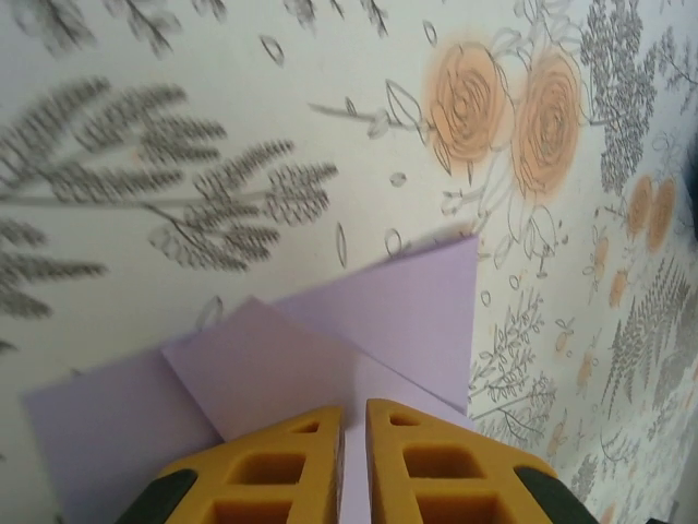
Roughly how far is the spot at pixel (532, 154) from the spot at pixel (532, 278) in the actual scene? (Unit: cm) -> 4.2 centimetres.
Is it the spot at pixel (532, 154) or the spot at pixel (285, 241) that's closer to the camera? -> The spot at pixel (285, 241).
Tell me how far into the scene the spot at pixel (247, 243) sits, measured from the camera. (Unit: cm) -> 7.1 centimetres.
Looking at this photo, what's the depth of the spot at pixel (650, 372)? (Unit: cm) -> 29.7 centimetres.
How far into the scene is the spot at pixel (468, 112), counting from the camera? (Unit: cm) -> 10.0 centimetres.
What depth would a depth sensor at the camera report for the spot at pixel (532, 278)? (Unit: cm) -> 14.2 centimetres.
What distance separates the spot at pixel (247, 243) from the spot at pixel (650, 372)? (Unit: cm) -> 33.3 centimetres.
